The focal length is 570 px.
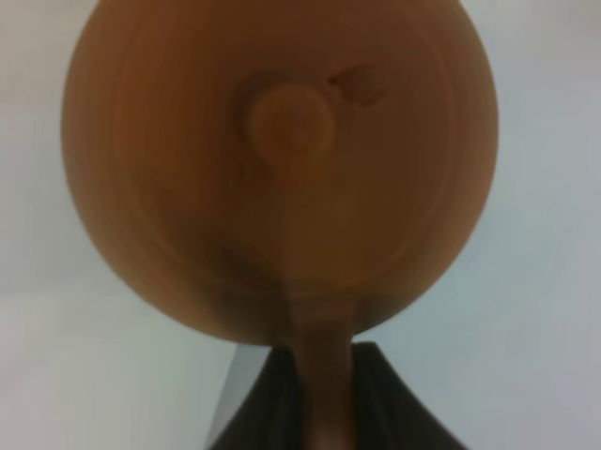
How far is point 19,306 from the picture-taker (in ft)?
0.699

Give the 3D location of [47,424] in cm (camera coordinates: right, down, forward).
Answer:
(-11.3, 8.8, 25.6)

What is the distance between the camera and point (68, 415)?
0.265 meters

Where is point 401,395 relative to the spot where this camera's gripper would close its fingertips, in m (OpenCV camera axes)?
(0.014, -0.002, -0.027)

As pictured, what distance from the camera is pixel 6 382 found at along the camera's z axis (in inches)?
8.87

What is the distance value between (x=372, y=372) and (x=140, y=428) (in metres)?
0.254

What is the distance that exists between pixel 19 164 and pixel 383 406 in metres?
0.147

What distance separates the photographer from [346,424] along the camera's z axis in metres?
0.106

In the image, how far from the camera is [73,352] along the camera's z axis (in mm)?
249

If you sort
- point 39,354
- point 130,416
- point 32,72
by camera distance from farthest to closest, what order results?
point 130,416 > point 39,354 > point 32,72

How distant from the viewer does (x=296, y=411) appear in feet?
0.317

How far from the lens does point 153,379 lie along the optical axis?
309 mm

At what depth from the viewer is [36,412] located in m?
0.247

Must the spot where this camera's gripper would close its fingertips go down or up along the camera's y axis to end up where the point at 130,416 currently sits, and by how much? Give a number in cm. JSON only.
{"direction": "down", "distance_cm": 7.2}

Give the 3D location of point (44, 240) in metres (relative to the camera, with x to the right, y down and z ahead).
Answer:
(-0.093, 0.005, 0.209)

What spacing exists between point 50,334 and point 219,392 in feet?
0.520

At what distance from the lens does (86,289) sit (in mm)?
238

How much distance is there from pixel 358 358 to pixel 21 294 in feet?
0.506

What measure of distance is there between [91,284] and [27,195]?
5.7 centimetres

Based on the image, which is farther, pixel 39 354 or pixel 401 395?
pixel 39 354

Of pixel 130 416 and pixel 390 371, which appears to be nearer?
pixel 390 371

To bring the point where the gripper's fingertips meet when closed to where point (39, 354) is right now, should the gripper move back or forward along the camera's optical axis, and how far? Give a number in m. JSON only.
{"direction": "forward", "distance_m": 0.113}

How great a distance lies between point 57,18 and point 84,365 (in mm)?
155

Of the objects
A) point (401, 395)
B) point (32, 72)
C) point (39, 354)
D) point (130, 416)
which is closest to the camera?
point (401, 395)

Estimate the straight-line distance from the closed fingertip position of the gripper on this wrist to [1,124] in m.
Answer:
0.122

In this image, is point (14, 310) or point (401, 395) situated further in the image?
point (14, 310)

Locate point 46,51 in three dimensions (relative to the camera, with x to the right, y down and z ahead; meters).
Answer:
(-0.076, -0.052, 0.171)
